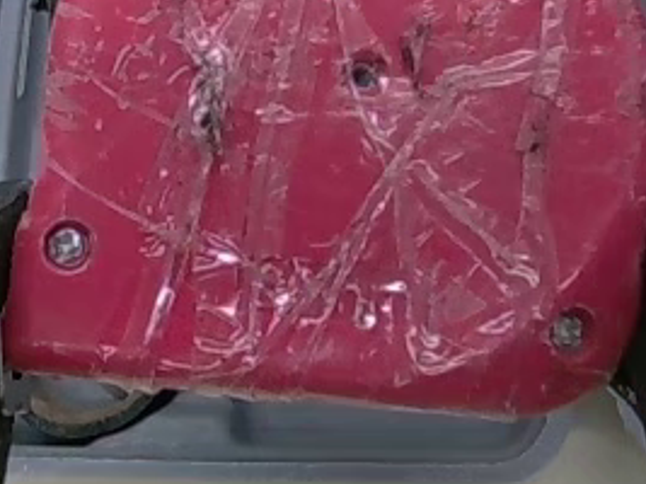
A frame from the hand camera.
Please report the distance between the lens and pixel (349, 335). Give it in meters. 0.087 meters
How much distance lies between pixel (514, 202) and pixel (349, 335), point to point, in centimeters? 1.9 centimeters
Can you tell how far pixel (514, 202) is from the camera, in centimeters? 8.8 centimeters
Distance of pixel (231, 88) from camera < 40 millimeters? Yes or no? no
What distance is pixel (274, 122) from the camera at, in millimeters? 87 millimeters
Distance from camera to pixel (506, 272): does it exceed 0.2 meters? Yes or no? no
